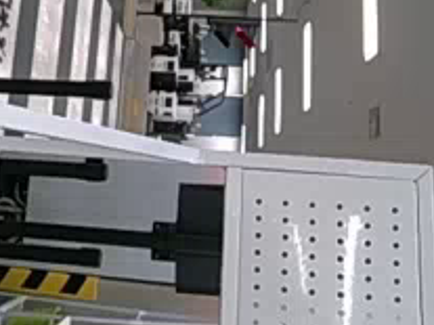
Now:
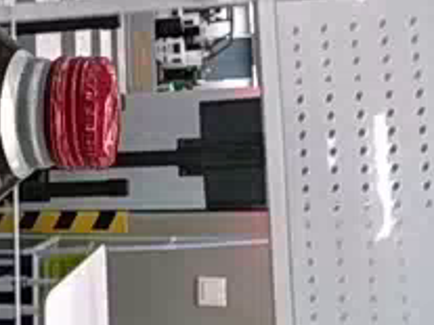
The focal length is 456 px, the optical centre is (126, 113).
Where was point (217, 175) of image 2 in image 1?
[188, 261]
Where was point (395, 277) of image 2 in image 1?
out of view
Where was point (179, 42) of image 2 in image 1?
[171, 97]
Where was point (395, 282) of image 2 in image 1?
out of view
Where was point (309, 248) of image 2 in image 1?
out of view
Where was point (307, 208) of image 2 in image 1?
out of view
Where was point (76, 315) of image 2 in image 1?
out of view
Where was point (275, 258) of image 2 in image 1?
out of view
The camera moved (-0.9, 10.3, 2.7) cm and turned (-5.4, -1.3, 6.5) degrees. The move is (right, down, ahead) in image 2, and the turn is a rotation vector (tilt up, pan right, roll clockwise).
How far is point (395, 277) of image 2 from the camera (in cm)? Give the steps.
Match in image 1: out of view, so can't triangulate
Depth ≈ 38.7 cm
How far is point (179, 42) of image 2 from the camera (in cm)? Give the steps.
Match in image 1: (171, 97)
Lens distortion: small
Corrected for the turn = (171, 97) rotated by (5.4, 1.3, -6.5) degrees = (177, 48)
Shift in y = 48 - 42 = 6 px, too small to triangulate
Depth ≈ 918.9 cm
